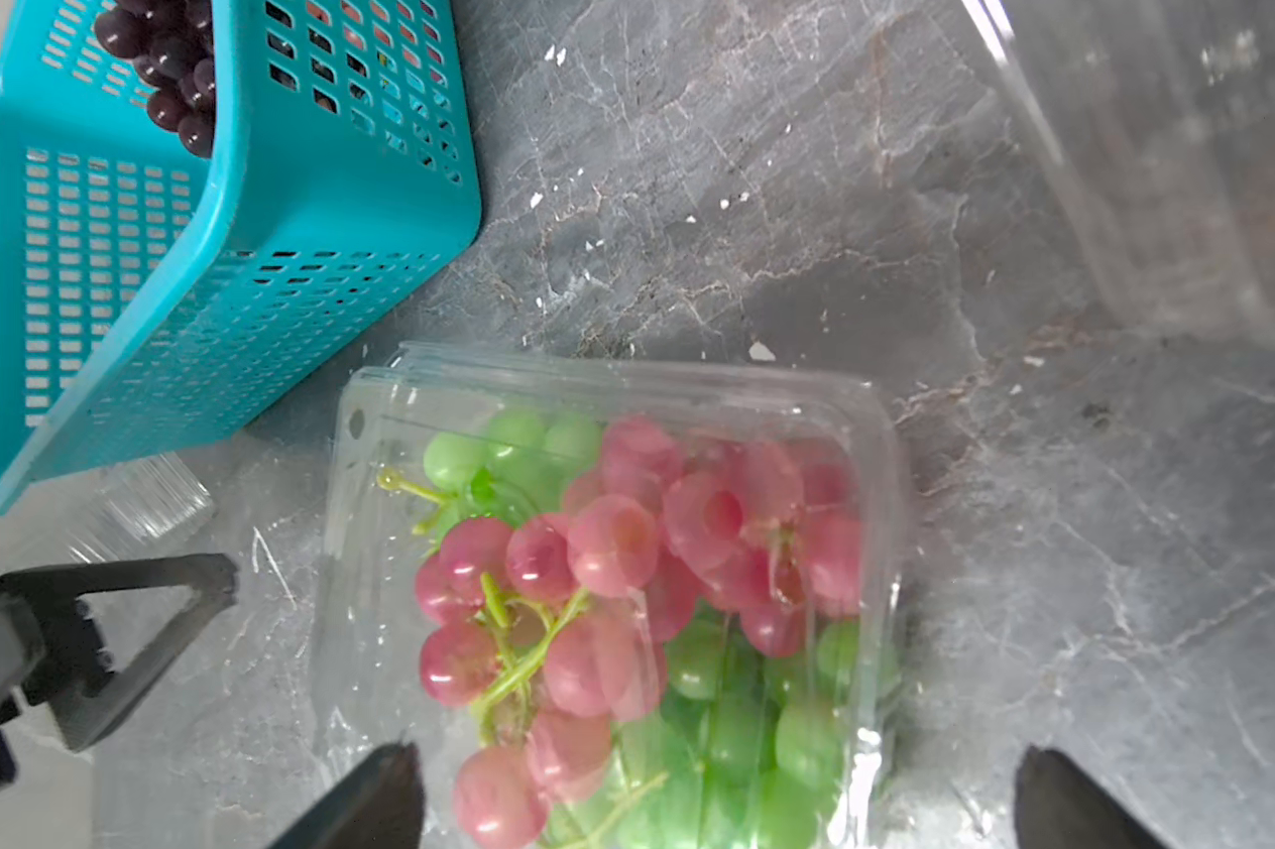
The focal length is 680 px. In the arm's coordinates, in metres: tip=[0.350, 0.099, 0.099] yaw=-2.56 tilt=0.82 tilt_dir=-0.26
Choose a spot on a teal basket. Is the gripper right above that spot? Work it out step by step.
Teal basket: at (182, 279)
Spot straight below the gripper: (945, 647)
Offset right in the image: about -0.186 m
Offset up in the image: about 0.091 m
Image right, in the arm's axes = (cos(yaw), sin(yaw)) = (cos(-2.56), sin(-2.56)) = (-0.836, -0.549)
Image up, in the arm's axes = (-sin(yaw), cos(yaw)) = (0.549, -0.836)
Move = offset right * image right + offset up * image up = -0.186 * (-0.836, -0.549) + 0.091 * (0.549, -0.836) = (0.205, 0.026) m
New position = tip + move = (0.350, 0.099) + (0.205, 0.026) = (0.555, 0.125) m
Length of the move = sqrt(0.205^2 + 0.026^2) = 0.207 m
Lined up (within 0.02 m)? 0.207 >= 0.02, so no
